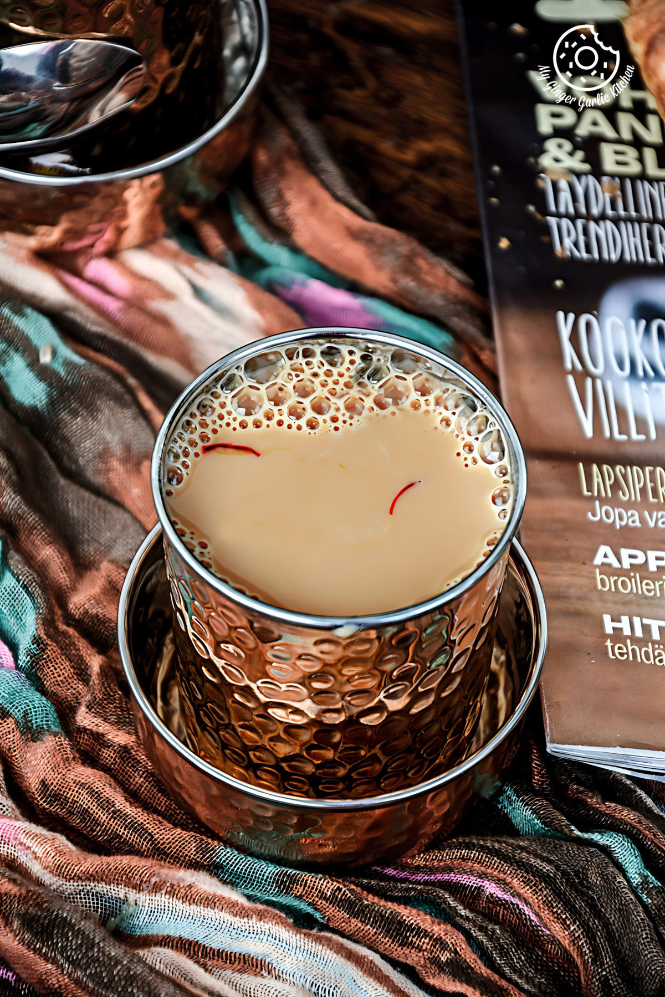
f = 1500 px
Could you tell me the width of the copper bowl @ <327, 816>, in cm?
Best guess: 8.1 centimeters.
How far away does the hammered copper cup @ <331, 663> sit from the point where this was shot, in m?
0.278 meters or so.
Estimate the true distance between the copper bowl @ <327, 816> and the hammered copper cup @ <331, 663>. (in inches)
roughly 1.7 inches
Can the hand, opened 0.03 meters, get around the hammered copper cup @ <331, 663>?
no
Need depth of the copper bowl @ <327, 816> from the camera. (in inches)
About 12.0 inches.
